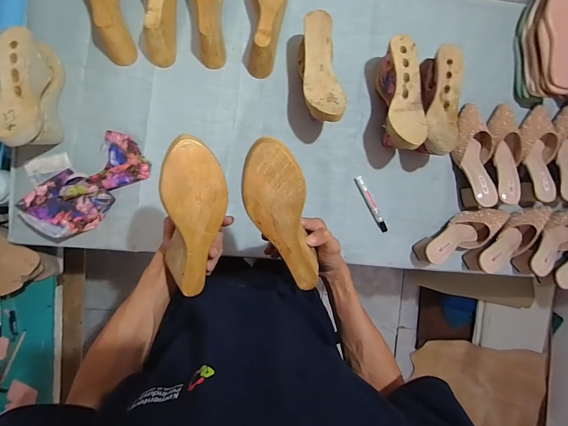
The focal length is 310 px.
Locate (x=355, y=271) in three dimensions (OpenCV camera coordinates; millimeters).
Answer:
(365, 298, 1561)

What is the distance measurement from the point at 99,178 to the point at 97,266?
961mm

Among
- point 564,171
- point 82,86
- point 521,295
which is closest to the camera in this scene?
point 82,86

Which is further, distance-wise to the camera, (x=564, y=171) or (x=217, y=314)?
(x=564, y=171)

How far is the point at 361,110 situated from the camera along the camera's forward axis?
2.510 ft

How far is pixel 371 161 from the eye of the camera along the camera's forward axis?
0.771m

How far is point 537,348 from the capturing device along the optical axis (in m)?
1.488

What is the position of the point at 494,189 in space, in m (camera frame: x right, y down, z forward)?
(0.501, -0.056, 0.735)

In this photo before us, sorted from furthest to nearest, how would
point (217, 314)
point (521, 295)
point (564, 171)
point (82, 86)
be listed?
point (521, 295)
point (564, 171)
point (82, 86)
point (217, 314)

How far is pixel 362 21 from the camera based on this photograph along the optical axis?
759 mm

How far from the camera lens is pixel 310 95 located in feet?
2.126

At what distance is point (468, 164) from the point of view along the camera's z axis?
29.84 inches

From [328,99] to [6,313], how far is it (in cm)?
99.9

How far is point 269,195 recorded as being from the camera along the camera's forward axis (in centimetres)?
38.8

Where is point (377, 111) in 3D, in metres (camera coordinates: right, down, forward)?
(0.229, -0.248, 0.756)

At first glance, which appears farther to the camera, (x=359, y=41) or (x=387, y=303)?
(x=387, y=303)

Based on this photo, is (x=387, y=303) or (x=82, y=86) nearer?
(x=82, y=86)

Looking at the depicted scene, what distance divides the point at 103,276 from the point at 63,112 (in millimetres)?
1000

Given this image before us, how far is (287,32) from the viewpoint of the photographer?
743 mm

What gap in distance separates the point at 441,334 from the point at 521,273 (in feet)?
3.122

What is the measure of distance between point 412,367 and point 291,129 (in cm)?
148.1

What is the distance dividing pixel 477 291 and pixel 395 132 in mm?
1242

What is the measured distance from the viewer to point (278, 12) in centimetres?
66.7
